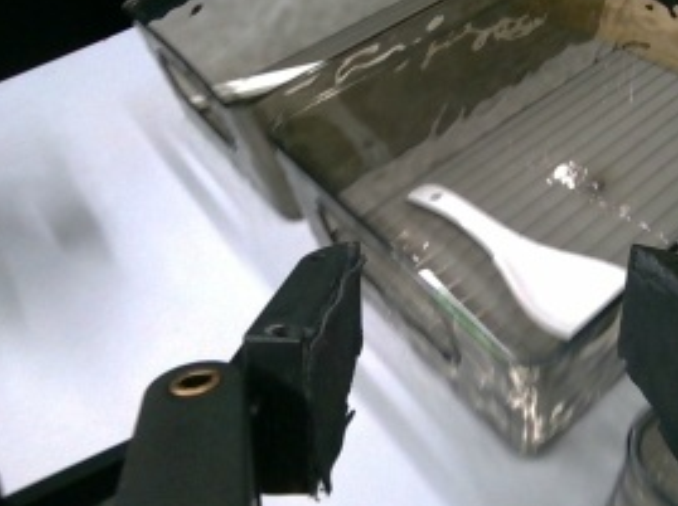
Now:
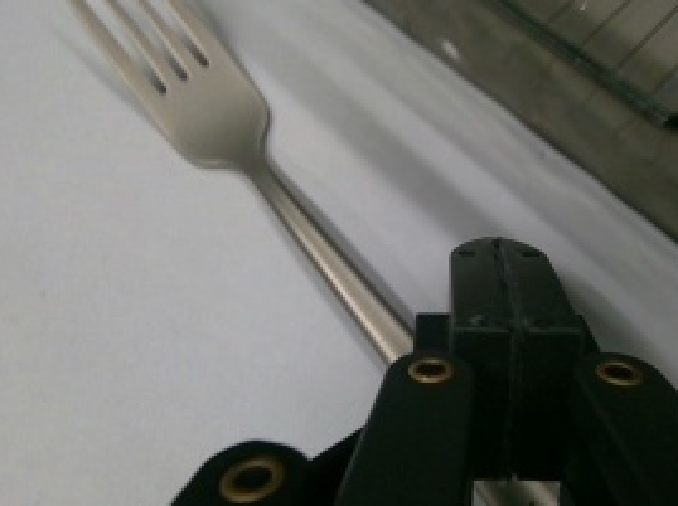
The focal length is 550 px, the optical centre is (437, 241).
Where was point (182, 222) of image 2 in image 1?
out of view
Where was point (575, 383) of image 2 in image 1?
on the gripper
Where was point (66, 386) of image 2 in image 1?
out of view
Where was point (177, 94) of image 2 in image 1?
out of view
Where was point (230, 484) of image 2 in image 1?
on the gripper
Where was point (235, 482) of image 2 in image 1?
on the gripper
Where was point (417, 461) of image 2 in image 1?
on the gripper
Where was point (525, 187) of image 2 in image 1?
out of view
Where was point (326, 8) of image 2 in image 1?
out of view
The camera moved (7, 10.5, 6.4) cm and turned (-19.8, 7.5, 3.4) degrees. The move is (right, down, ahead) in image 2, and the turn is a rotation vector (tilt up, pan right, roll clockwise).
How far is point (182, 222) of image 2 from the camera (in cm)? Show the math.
In image 1: out of view, so can't triangulate
Depth ~ 12.3 cm
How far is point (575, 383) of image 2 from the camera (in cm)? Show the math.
In image 1: it moves with the camera, so can't triangulate
Depth ~ 6.8 cm
